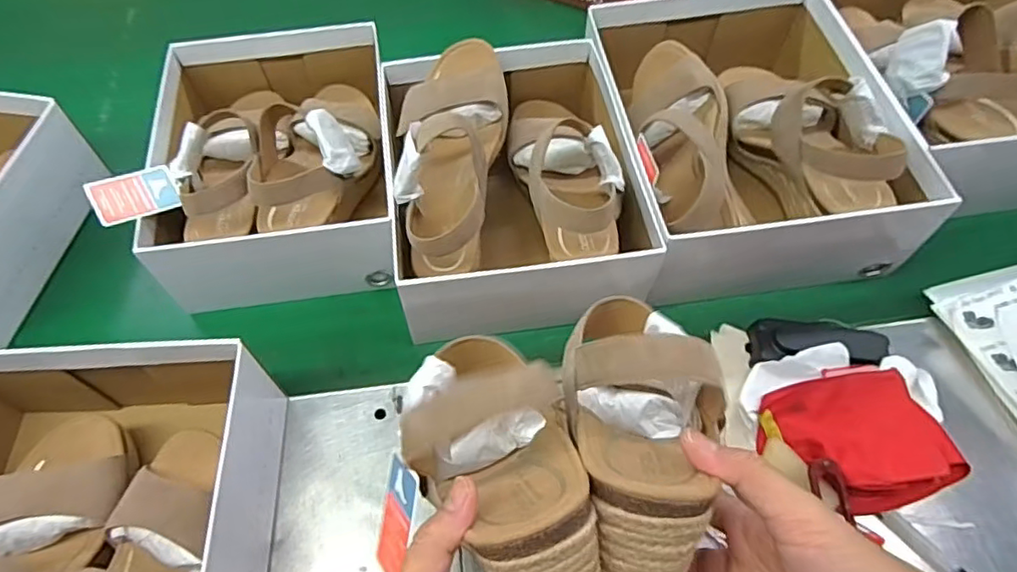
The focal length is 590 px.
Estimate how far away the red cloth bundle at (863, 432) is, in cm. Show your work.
Opposite edges: (755, 443), (956, 444)
True span ≈ 15.3 cm
Span in pixels = sqrt((956 - 755)^2 + (444 - 443)^2) = 201 px
Depth = focal length * true span / span in pixels = 590 * 15.3 / 201 = 44.9 cm
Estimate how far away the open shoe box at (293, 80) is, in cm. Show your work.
Opposite edges: (264, 33), (264, 304)
True span ≈ 26.1 cm
Span in pixels = 304 - 33 = 271 px
Depth = focal length * true span / span in pixels = 590 * 26.1 / 271 = 56.8 cm
